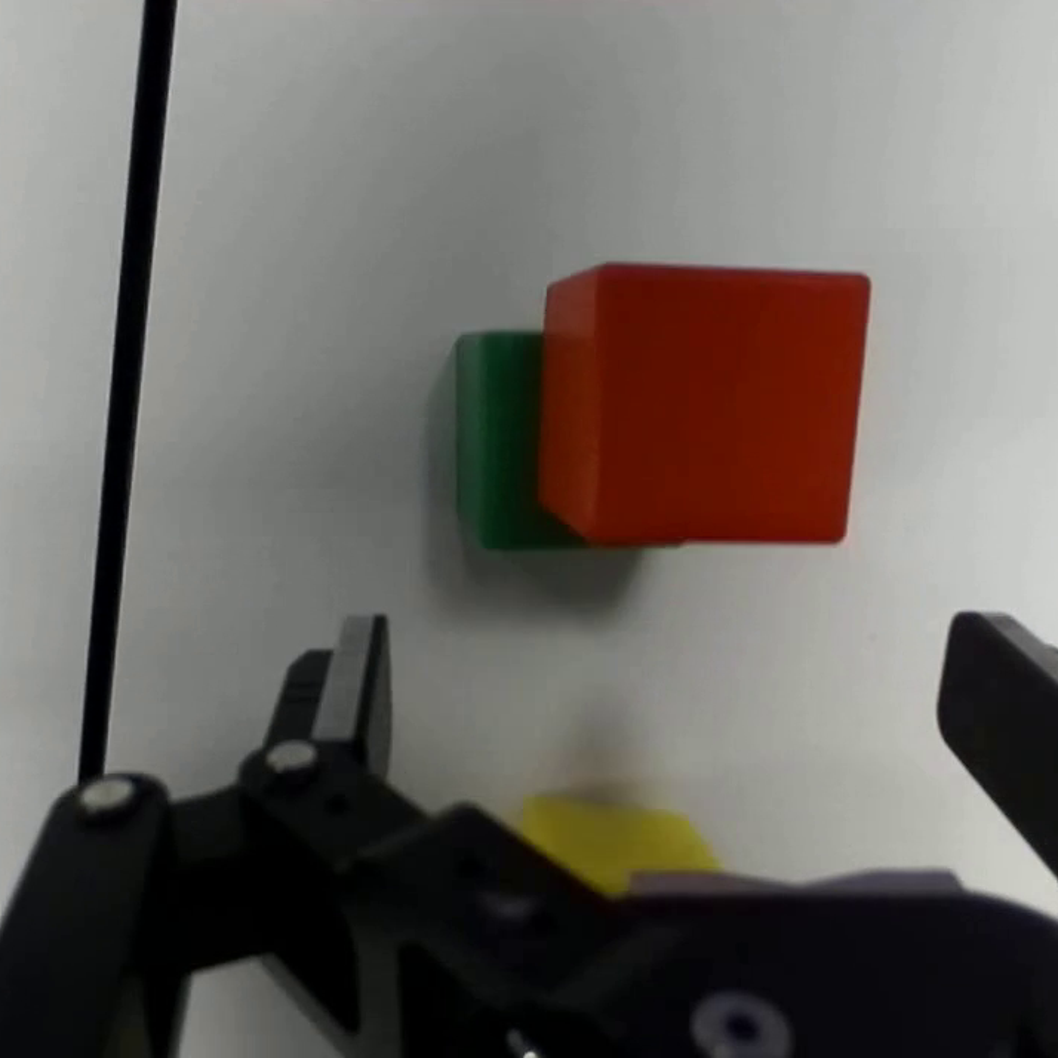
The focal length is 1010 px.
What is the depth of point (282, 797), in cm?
10.9
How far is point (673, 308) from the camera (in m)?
0.17
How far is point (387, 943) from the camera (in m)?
0.09
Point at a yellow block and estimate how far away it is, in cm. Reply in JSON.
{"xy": [611, 840], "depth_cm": 27.6}
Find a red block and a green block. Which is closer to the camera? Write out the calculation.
Red block: pixel (703, 359), depth ≈ 17.6 cm
Green block: pixel (498, 356), depth ≈ 22.2 cm
Comparison: 17.6 < 22.2
Closer to the camera: red block
